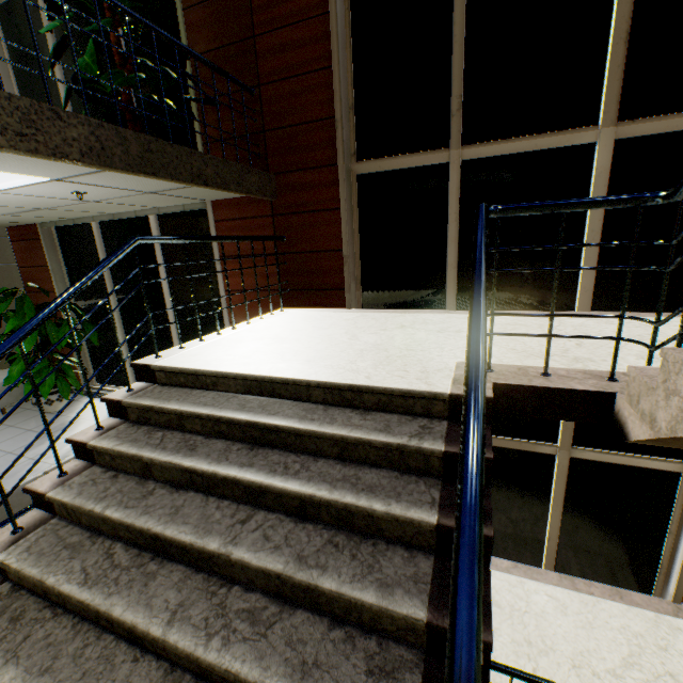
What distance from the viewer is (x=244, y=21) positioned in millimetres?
4047

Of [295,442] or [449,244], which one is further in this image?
[449,244]

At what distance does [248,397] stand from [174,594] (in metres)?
1.14

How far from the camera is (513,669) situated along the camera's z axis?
8.96 feet

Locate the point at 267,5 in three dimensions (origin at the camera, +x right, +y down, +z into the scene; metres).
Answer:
(-0.85, -3.85, 3.91)

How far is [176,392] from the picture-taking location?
2.58m

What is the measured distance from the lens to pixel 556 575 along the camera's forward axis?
4480 millimetres

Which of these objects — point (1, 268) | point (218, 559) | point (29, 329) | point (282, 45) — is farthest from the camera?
point (1, 268)

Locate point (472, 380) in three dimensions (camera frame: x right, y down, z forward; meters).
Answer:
(0.40, 0.12, 1.03)

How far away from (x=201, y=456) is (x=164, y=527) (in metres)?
0.40

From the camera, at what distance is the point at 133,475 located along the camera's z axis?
2195 mm

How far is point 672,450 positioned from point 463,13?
203 inches

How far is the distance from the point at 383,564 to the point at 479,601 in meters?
0.92

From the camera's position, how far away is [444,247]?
4102 mm

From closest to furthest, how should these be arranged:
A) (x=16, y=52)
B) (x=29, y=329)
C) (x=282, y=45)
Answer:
1. (x=29, y=329)
2. (x=282, y=45)
3. (x=16, y=52)

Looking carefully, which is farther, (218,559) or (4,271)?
(4,271)

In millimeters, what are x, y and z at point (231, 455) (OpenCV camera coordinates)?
(-661, 681, 2045)

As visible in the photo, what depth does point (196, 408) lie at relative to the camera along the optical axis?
229 centimetres

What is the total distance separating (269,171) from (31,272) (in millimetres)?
5791

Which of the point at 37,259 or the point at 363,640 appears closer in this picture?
the point at 363,640

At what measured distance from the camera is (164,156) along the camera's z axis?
9.44ft

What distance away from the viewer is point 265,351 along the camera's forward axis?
287 cm

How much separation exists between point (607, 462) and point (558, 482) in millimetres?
602
